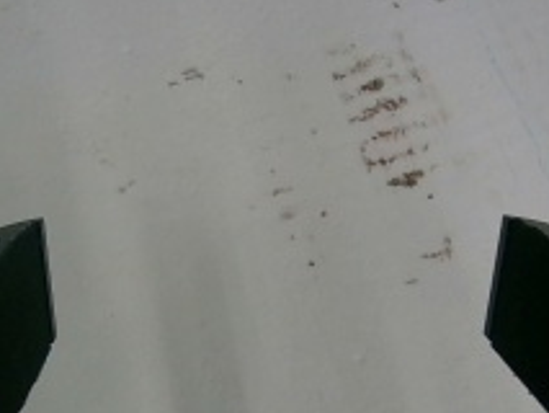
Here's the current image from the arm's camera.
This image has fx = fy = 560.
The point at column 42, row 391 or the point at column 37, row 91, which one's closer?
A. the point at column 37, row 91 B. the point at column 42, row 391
B.
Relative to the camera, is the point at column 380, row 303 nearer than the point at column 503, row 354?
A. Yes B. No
B.
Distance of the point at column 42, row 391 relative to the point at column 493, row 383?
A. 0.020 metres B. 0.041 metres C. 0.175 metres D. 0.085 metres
C.
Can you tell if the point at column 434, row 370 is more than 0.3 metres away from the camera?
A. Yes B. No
B.
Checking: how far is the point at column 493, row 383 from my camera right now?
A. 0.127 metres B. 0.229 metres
B.
